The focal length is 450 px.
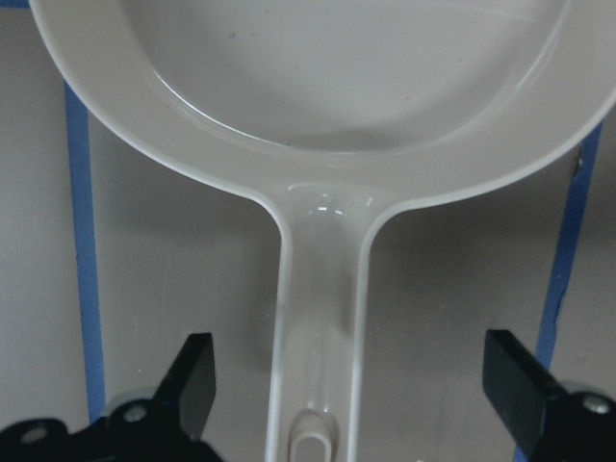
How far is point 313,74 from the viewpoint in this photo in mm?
198

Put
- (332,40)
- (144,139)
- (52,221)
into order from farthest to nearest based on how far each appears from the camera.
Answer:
(52,221) > (332,40) > (144,139)

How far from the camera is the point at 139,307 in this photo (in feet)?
0.749

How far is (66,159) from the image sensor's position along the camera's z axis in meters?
0.210

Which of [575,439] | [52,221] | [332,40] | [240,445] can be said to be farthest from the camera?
[240,445]

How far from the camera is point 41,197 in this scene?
0.703 feet

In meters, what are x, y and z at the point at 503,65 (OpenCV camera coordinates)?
(0.082, -0.071, 0.195)

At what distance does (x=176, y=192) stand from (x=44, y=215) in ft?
0.214

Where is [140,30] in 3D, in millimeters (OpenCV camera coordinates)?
(-75, -85, 192)

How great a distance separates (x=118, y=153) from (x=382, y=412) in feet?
0.620

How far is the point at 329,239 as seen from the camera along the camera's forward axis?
0.578 feet

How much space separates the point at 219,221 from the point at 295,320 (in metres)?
0.068

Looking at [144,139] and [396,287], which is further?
[396,287]

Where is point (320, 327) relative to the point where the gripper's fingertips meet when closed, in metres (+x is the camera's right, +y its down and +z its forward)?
(-0.009, 0.000, 0.019)

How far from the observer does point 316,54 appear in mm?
196

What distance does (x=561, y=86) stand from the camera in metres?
0.173

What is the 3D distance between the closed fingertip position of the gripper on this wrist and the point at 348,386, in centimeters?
3.0

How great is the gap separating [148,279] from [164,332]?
0.029 metres

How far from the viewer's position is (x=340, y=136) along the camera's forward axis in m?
0.204

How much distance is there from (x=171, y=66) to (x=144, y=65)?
1.1 centimetres

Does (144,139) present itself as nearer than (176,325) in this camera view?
Yes

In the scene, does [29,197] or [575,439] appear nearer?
[575,439]

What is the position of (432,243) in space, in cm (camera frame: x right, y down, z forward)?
(5.7, 0.7, 22.1)

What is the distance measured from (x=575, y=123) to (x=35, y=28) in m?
0.221

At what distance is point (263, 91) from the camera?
0.199 meters

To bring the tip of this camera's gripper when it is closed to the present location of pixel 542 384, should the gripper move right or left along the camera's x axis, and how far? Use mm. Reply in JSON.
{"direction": "right", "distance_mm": 44}

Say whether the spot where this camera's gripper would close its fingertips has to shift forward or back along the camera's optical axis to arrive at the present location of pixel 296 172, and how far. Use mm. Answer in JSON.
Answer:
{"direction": "forward", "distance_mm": 28}
